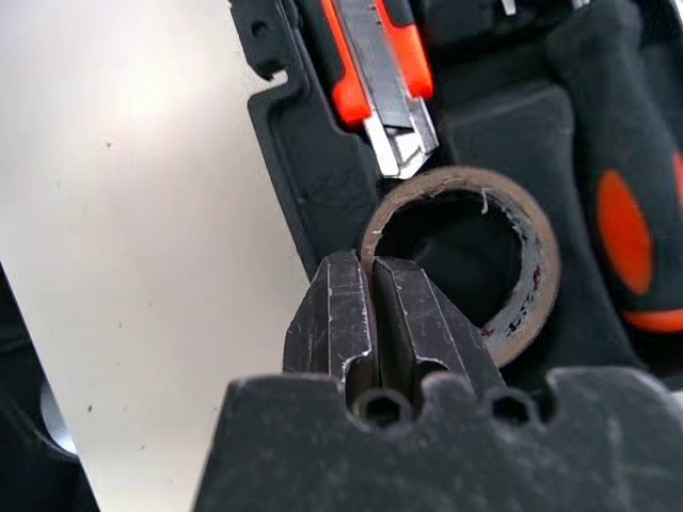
From the lens, the surface at (265, 444) is about 1.9 in away.
From the lens, the tape roll at (470, 261) is about 4.4 in away.
From the lens, the surface at (519, 72) is about 4.3 in away.
